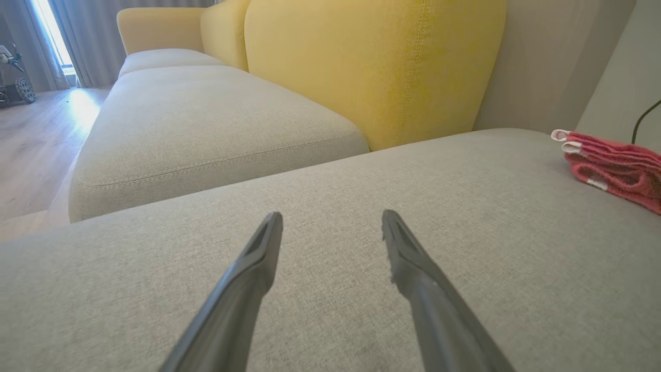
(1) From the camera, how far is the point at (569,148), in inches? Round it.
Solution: about 12 in
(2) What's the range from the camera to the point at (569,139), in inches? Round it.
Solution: about 12 in
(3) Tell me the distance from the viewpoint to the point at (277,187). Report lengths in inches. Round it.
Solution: about 11 in
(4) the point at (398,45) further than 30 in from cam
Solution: no
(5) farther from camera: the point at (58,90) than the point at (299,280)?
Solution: yes
